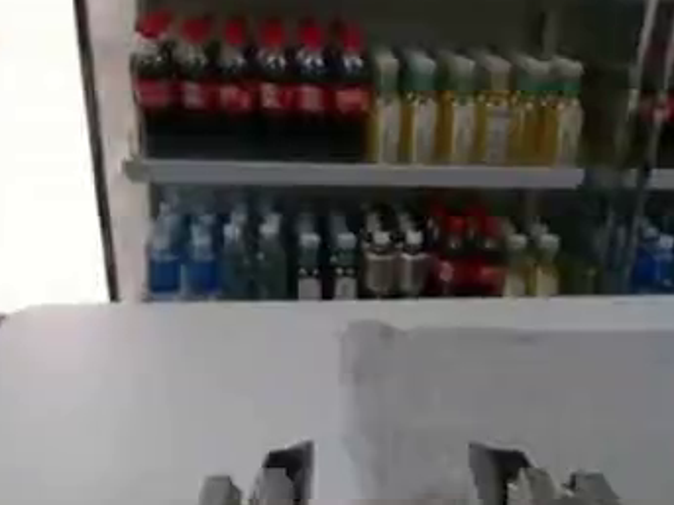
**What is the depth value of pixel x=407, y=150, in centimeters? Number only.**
127

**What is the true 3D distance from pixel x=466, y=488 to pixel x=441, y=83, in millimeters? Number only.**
1047

